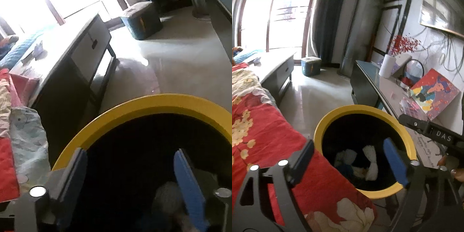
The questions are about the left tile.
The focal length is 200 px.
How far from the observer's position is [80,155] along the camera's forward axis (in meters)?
0.109

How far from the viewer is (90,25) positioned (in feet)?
3.981

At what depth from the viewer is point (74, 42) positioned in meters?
1.027

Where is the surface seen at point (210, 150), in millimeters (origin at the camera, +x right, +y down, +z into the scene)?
(124, 48, 242)

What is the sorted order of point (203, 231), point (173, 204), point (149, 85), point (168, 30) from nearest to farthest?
point (203, 231)
point (173, 204)
point (149, 85)
point (168, 30)

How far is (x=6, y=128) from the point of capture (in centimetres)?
33.8

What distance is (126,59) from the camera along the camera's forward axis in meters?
1.467

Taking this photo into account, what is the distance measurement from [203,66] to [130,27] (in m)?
0.769

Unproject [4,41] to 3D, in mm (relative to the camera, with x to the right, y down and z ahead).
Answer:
(-1482, -938, 2187)

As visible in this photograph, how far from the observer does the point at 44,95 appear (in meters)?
0.785

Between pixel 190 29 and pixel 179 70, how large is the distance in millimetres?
484

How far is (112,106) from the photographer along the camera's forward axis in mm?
1178

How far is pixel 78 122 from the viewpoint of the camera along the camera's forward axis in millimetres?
987

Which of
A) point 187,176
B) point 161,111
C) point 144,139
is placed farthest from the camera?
point 144,139

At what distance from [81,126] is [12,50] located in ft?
4.276

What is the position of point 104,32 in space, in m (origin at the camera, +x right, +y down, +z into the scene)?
(-0.092, -0.615, 1.384)

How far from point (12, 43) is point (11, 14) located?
0.506 meters

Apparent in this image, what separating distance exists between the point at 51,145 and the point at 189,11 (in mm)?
1599

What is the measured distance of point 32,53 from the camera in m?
1.143

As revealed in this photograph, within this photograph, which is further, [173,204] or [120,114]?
[173,204]

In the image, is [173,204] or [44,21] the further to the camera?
[44,21]

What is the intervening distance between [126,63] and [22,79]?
0.838 metres

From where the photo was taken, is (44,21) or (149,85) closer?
(149,85)
